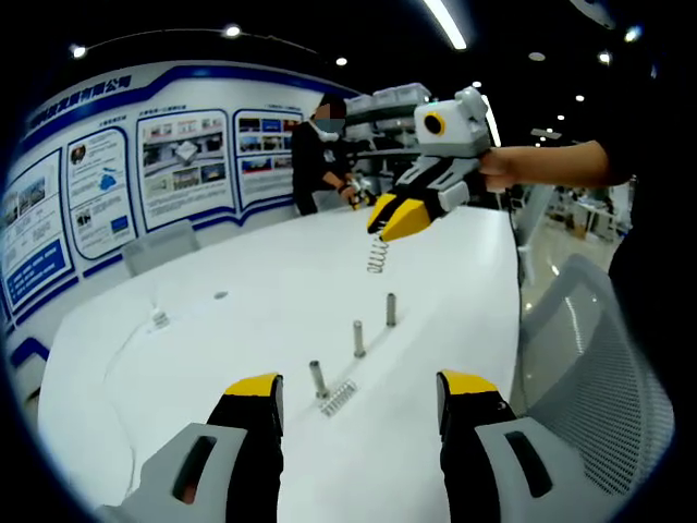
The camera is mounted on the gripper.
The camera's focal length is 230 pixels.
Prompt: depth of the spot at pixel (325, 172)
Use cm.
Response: That's 144.9 cm.

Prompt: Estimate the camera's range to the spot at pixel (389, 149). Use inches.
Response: Approximately 86.3 in.

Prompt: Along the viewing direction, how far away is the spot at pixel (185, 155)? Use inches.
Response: Depth: 58.1 in.

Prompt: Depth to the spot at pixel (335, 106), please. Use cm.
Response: Depth: 127.4 cm.

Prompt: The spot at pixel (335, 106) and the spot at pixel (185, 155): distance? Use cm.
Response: It comes to 141.1 cm.

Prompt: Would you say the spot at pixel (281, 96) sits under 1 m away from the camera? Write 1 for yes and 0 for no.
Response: 0

